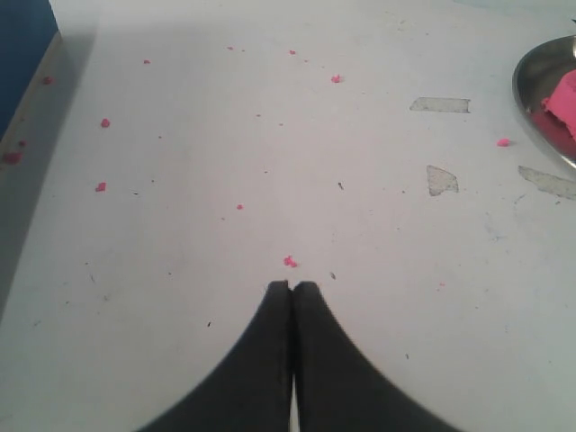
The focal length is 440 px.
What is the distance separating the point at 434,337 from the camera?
0.747 ft

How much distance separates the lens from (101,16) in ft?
1.559

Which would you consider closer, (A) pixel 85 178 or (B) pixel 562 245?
(B) pixel 562 245

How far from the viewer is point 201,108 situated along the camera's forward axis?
14.24 inches

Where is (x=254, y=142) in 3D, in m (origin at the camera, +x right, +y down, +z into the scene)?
(-0.024, -0.040, 0.332)

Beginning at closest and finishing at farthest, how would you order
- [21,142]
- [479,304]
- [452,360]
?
[452,360] < [479,304] < [21,142]

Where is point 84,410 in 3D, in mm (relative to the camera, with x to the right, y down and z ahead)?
(-92, 97, 202)

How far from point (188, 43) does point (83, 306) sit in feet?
0.944

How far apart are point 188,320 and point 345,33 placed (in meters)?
0.341

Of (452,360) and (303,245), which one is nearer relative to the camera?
(452,360)

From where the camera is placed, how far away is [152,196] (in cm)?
29.2

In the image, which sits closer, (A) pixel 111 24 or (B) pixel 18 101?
(B) pixel 18 101

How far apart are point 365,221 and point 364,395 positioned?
0.708 ft

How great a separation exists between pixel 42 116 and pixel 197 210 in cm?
16.6

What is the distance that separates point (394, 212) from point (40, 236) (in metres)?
0.219

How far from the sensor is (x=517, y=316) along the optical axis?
0.774 feet

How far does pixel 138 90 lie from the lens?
37.8 centimetres

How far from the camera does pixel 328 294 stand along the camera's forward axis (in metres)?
0.243

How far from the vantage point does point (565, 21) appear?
19.04 inches

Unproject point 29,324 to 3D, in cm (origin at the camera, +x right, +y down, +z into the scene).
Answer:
(-13.3, 6.6, 23.1)

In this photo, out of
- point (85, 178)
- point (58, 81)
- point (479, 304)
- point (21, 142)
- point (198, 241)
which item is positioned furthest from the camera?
point (58, 81)

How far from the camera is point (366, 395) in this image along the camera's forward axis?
0.068 m

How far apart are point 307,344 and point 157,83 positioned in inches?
13.66
